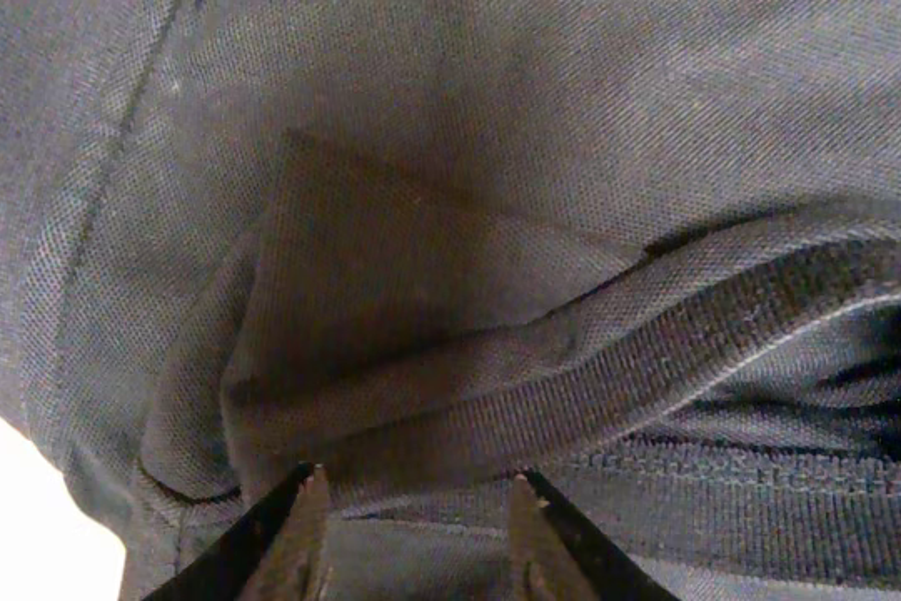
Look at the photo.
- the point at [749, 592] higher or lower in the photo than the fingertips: lower
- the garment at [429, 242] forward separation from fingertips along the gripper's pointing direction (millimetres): 31
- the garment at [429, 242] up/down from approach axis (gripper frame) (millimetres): up 35
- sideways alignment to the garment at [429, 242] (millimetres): right 2
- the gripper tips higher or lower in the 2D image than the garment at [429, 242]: lower
